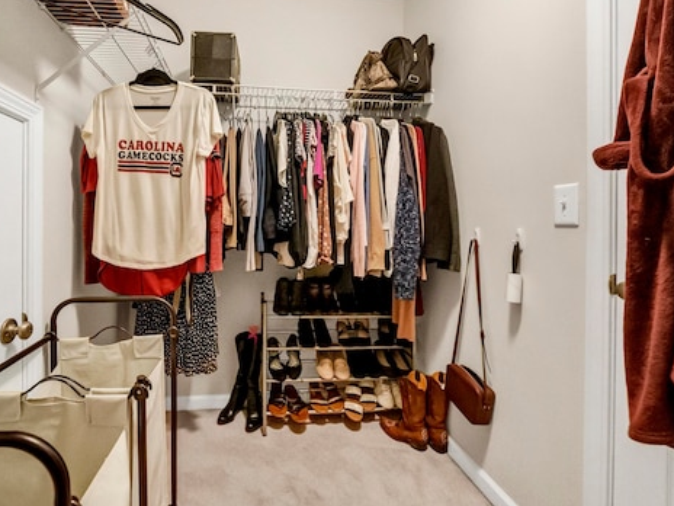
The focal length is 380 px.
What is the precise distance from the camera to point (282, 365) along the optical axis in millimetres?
2247

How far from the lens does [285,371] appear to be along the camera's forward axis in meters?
2.19

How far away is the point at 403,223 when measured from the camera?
1.92 meters

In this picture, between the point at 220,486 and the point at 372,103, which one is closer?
the point at 220,486

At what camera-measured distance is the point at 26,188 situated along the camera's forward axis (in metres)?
1.25

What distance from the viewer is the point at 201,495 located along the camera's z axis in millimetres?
1597

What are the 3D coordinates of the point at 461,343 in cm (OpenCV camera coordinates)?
(59, 43, 185)

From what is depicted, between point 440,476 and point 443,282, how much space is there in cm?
89

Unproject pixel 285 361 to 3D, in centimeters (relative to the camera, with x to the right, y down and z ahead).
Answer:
(-31, 64, 230)

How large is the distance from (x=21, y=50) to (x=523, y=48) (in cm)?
176

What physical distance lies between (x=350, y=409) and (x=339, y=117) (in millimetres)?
1775

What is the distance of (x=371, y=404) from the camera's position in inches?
87.1

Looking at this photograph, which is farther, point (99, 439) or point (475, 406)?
point (475, 406)

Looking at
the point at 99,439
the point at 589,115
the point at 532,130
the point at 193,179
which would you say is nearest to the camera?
the point at 99,439

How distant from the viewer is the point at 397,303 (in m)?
2.06

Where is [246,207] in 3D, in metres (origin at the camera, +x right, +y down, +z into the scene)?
(-0.46, -0.24, 1.90)

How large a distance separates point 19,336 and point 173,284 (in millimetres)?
575

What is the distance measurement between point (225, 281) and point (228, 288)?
5 cm

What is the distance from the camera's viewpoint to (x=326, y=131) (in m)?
1.96

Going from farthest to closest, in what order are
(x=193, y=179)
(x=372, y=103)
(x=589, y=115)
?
(x=372, y=103)
(x=193, y=179)
(x=589, y=115)

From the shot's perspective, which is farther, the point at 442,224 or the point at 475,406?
the point at 442,224

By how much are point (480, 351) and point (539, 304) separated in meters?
0.44

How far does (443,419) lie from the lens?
1.97 m
